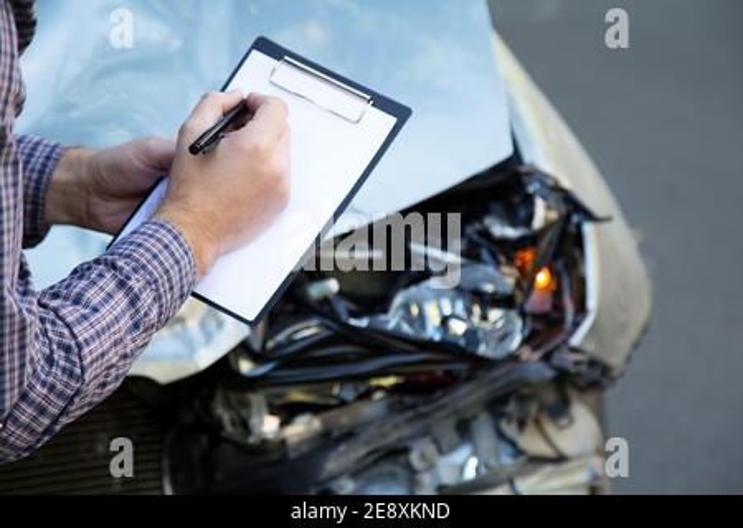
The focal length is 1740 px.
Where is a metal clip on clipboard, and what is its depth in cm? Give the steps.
Location: (321, 89)
Opposite edges: (274, 68), (365, 111)
Span in the image = sqrt((365 - 274)^2 + (111 - 68)^2) = 101 px
Physical span ≈ 11.1 cm
Depth = focal length * physical span / span in the image = 1740 * 11.1 / 101 = 191.2 cm
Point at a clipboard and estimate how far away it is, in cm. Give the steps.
Location: (312, 175)
Opposite edges: (230, 314), (342, 76)
Span in the image = sqrt((342 - 230)^2 + (314 - 76)^2) = 263 px
Physical span ≈ 28.4 cm
Depth = focal length * physical span / span in the image = 1740 * 28.4 / 263 = 187.9 cm
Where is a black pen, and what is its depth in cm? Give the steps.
Location: (218, 129)
Opposite edges: (194, 154), (246, 103)
Span in the image = sqrt((246 - 194)^2 + (154 - 103)^2) = 73 px
Physical span ≈ 7.6 cm
Depth = focal length * physical span / span in the image = 1740 * 7.6 / 73 = 181.2 cm
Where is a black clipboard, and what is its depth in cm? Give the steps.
Location: (367, 172)
Opposite edges: (238, 317), (340, 76)
Span in the image = sqrt((340 - 238)^2 + (317 - 76)^2) = 262 px
Physical span ≈ 28.9 cm
Depth = focal length * physical span / span in the image = 1740 * 28.9 / 262 = 191.9 cm
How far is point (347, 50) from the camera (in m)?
2.434
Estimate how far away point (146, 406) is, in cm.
254.6
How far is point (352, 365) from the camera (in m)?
2.474
